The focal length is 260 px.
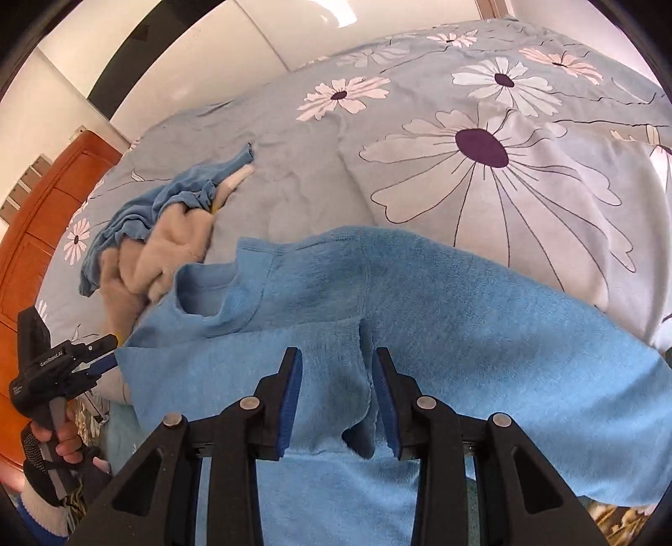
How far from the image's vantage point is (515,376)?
9.1 cm

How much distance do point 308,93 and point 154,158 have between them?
655 mm

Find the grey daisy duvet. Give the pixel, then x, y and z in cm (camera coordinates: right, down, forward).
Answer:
(483,143), at (10.9, -10.5, 14.4)

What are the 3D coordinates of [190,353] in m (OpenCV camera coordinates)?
(-0.121, 0.055, 0.186)

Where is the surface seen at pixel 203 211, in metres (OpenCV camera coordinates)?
(-0.187, -0.107, 0.320)

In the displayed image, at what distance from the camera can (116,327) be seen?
29.7 centimetres

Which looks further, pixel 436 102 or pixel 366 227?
pixel 436 102

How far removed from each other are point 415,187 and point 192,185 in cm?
37.1

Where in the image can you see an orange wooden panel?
(38, 219)

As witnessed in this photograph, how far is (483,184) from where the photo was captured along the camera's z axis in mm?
135

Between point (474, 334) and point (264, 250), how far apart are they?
0.505 feet

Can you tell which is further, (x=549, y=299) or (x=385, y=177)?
(x=385, y=177)

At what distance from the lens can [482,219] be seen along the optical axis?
0.128 metres

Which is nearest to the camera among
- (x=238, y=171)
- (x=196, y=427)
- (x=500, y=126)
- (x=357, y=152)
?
(x=196, y=427)

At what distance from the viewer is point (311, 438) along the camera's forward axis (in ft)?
0.383

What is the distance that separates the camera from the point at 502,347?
9.8 centimetres

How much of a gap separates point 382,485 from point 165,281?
328 mm

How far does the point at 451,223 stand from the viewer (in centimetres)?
13.6

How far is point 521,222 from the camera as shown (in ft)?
0.376
